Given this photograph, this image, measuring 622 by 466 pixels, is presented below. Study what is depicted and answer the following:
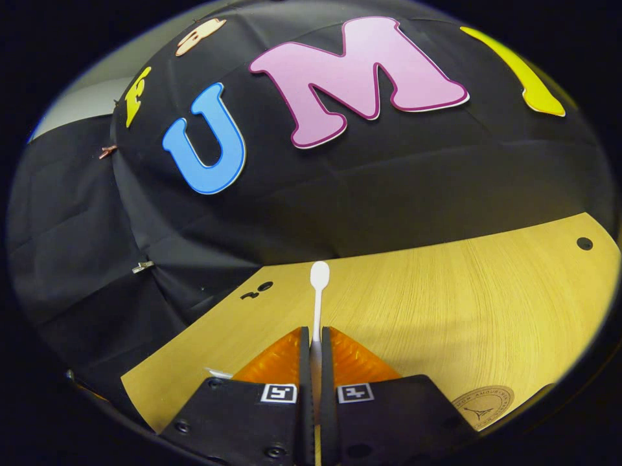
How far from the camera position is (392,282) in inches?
14.40

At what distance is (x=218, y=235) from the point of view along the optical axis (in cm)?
63.9

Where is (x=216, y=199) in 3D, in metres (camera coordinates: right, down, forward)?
(-0.279, -0.116, 0.563)

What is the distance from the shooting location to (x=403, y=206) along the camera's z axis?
0.410m

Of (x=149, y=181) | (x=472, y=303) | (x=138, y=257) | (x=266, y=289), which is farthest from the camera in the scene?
(x=138, y=257)

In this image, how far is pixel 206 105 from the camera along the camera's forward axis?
1.293 ft

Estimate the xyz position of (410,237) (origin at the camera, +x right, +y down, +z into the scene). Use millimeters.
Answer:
(231, 11, 446)

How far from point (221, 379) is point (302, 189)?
45.2 centimetres

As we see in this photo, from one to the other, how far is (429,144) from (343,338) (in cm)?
38.7

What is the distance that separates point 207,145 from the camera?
466mm

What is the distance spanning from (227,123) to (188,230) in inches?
17.87

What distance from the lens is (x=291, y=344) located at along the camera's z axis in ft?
0.362

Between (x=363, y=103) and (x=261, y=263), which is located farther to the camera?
(x=261, y=263)

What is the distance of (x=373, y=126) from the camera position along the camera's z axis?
334mm

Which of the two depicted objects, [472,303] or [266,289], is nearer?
[472,303]

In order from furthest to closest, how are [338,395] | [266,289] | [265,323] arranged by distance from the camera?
[266,289] → [265,323] → [338,395]

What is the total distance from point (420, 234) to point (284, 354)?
0.430 m

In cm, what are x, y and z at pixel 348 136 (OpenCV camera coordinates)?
(7.3, -21.3, 36.4)

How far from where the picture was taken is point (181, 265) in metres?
0.734

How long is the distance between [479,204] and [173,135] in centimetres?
82.3

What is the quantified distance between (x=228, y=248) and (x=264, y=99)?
52.5 centimetres

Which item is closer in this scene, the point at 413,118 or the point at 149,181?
the point at 413,118

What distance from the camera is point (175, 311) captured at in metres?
0.790
